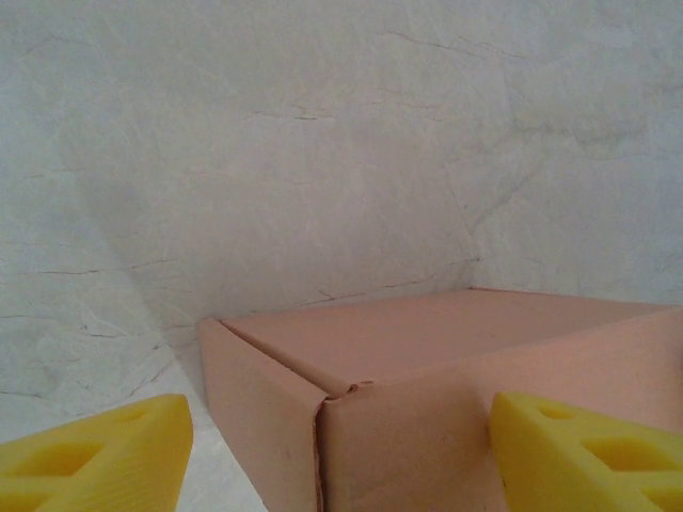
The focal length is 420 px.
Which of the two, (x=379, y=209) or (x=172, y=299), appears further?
(x=379, y=209)

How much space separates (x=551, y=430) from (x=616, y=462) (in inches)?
0.50

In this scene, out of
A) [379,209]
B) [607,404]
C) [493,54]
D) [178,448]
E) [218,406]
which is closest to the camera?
[178,448]

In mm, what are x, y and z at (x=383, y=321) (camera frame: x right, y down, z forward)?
(17, 22, 144)

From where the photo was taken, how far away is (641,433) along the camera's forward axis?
7.0 centimetres

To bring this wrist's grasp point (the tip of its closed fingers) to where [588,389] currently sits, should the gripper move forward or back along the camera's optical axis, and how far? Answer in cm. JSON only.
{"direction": "forward", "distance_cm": 2.3}

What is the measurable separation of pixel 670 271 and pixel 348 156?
336 mm

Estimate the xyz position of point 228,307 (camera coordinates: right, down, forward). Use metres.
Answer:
(-0.043, 0.020, 0.170)

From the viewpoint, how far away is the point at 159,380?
0.16 metres

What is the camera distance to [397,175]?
8.08 inches

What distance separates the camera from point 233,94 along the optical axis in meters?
0.16

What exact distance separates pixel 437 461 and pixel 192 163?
12.9cm

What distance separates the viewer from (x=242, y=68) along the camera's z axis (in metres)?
0.16

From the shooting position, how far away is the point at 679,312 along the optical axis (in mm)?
144

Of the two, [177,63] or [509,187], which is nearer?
[177,63]

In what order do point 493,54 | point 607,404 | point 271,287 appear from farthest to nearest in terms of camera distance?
point 493,54
point 271,287
point 607,404

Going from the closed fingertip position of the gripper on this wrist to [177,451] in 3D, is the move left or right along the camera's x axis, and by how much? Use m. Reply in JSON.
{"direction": "left", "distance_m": 0.034}

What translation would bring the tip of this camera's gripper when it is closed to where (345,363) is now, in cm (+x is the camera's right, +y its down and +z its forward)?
(0.1, -1.1, 0.3)

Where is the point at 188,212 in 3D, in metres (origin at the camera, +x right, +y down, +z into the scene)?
(-0.056, -0.017, 0.158)

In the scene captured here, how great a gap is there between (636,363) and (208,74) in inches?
6.94

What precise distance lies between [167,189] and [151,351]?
0.200ft

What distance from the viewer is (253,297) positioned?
174mm

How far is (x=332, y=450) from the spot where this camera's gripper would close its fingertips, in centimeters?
1.4

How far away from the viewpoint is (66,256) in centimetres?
14.0

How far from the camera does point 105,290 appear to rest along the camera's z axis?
14.7cm

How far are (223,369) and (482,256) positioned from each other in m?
0.16

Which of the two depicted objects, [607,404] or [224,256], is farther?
[224,256]
